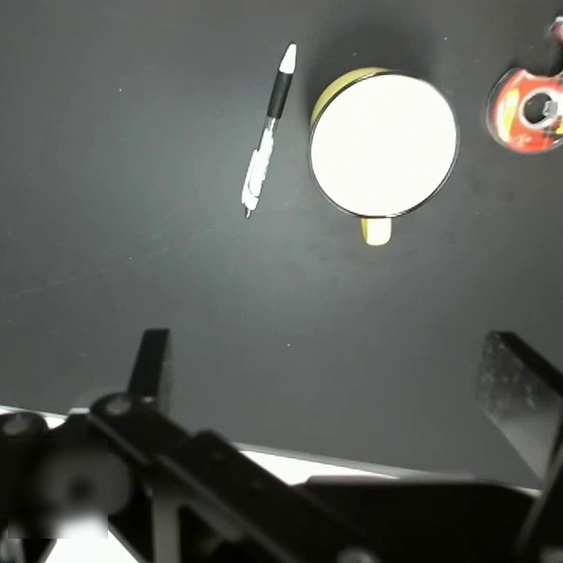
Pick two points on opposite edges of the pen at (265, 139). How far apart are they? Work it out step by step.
True size ≈ 13.7 cm
Edges: (245, 213), (292, 43)
Size in the image = √((292 - 245)² + (213 - 43)²) = 176 px
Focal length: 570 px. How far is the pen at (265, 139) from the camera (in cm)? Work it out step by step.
Depth = focal length · true size / size in the image = 570 · 13.7 / 176 = 44.4 cm
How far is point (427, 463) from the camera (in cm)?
58.7
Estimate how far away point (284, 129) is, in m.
0.456
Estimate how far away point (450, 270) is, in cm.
49.5
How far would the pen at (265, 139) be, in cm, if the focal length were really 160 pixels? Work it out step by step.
Depth = focal length · true size / size in the image = 160 · 13.7 / 176 = 12.5 cm
